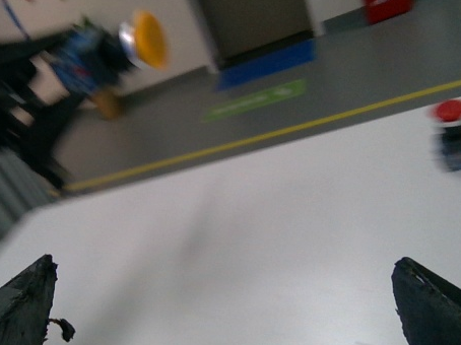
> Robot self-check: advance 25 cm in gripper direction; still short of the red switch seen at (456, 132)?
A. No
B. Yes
B
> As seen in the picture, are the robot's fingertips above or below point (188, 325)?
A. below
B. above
B
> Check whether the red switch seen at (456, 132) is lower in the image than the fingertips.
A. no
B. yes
A
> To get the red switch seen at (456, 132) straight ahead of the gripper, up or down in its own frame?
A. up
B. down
B
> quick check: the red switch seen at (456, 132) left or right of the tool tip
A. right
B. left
A
